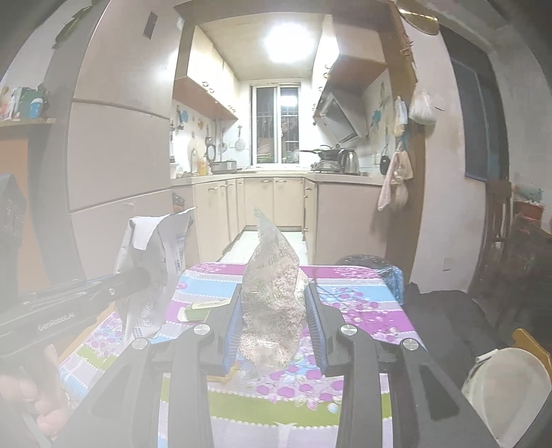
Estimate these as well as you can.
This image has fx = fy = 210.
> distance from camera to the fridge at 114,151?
53.5 cm
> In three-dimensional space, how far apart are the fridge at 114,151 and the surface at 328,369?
81.8 cm
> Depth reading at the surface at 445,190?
91.1 cm
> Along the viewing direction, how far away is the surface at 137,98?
57.3 cm
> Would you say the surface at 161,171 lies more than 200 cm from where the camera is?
No
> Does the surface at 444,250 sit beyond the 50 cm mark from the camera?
Yes
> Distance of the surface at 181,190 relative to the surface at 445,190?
166.8 cm
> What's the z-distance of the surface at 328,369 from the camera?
6.3 cm
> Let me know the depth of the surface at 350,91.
158.3 cm
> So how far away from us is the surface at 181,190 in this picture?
132.7 cm
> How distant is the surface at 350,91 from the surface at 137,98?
180.4 cm
